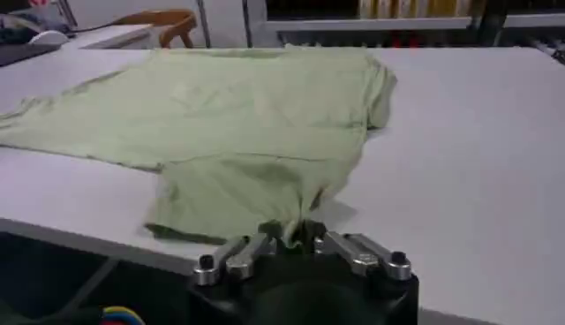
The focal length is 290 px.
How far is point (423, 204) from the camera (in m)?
0.249
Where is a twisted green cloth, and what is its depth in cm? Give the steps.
Pixel: (245, 121)
Endpoints: (24, 148), (363, 141)
Apparent span = sqrt((363 - 24)^2 + (148 - 141)^2) = 339 px
Physical span: about 43.6 cm
Depth = focal length * physical span / apparent span = 290 * 43.6 / 339 = 37.3 cm
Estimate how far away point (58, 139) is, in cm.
39.6
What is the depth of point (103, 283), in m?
1.229
